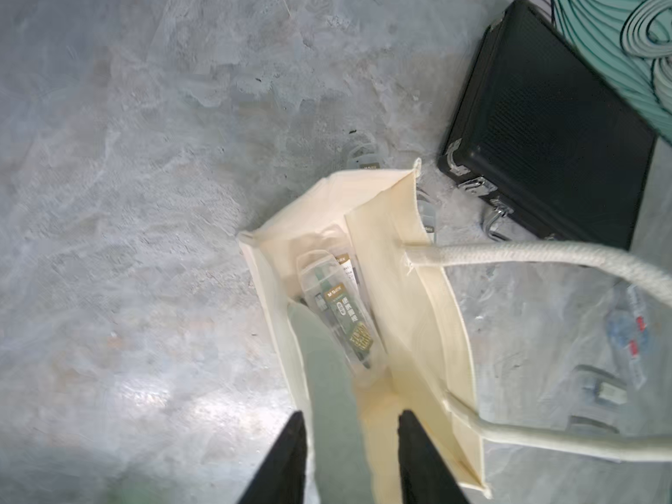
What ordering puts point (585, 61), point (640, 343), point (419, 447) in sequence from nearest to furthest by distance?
point (419, 447), point (585, 61), point (640, 343)

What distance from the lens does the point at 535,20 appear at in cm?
35.7

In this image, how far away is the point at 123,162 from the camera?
0.938 ft

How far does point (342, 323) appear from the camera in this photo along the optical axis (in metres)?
0.321

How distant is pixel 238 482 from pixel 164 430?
0.090 m

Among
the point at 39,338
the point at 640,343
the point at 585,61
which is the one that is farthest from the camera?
the point at 640,343

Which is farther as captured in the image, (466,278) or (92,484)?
(466,278)

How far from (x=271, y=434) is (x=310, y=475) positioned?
60 millimetres

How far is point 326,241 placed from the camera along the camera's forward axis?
32.7 cm

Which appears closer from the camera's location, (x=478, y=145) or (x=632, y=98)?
(x=478, y=145)

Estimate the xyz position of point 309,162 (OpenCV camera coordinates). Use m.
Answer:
(-0.029, -0.094, 0.334)

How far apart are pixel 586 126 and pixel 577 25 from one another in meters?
0.202

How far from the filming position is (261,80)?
0.323 meters

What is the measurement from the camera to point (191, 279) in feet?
0.977

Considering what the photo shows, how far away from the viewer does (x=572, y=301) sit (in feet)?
1.432

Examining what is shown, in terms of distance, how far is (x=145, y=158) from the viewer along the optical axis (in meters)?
0.291

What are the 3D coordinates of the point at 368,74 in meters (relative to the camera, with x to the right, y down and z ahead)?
(0.041, -0.204, 0.357)

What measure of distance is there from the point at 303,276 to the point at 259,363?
0.098 m

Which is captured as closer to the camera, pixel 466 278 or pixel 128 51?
pixel 128 51

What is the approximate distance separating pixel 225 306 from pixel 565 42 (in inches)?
20.67

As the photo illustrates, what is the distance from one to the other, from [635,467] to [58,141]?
914 millimetres

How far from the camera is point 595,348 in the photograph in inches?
17.72

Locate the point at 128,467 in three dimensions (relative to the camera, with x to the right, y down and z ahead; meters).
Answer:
(-0.191, 0.188, 0.278)
